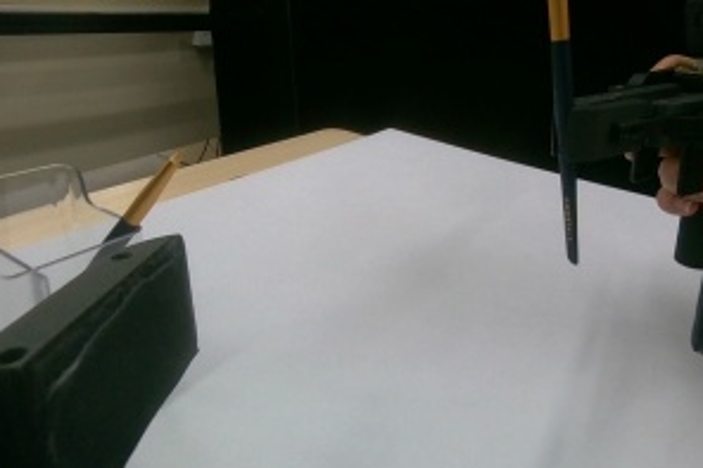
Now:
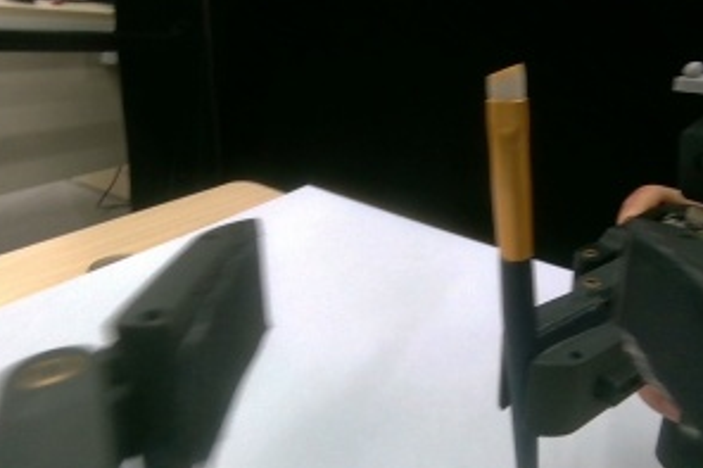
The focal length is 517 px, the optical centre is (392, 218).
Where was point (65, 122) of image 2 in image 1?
[164, 99]
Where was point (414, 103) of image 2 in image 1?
[480, 67]
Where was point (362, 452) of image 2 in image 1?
[450, 286]
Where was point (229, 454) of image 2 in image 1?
[355, 281]
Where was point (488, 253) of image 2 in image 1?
[549, 176]
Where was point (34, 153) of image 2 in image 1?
[139, 127]
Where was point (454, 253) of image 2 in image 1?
[519, 175]
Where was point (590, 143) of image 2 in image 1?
hidden
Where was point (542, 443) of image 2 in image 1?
[590, 290]
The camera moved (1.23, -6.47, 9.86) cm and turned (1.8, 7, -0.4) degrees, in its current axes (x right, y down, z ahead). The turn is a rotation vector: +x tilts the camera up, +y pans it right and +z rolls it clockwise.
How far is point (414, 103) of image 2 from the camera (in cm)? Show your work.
Same point in image 1: (480, 67)
Lens distortion: small
Corrected for the turn = (480, 67) rotated by (-1.8, -7, 0.4) degrees = (417, 87)
Parallax in y = 87 - 103 = -16 px
Pixels from centre = 87 - 218 = -131 px
Depth = (focal length * move down - pixels from centre * move ahead) / parallax = (517 * (-6.47) - (-131) * 9.86) / (-16) = (-3344.99 - (-1291.66)) / (-16) = -2053.33 / (-16) = 128.3 cm
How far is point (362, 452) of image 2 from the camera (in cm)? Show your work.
Same point in image 1: (450, 286)
Lens distortion: small
Corrected for the turn = (450, 286) rotated by (-1.8, -7, 0.4) degrees = (386, 302)
Parallax in y = 302 - 452 = -150 px
Pixels from centre = 302 - 218 = 84 px
Depth = (focal length * move down - pixels from centre * move ahead) / parallax = (517 * (-6.47) - 84 * 9.86) / (-150) = (-3344.99 - 828.24) / (-150) = -4173.23 / (-150) = 27.8 cm
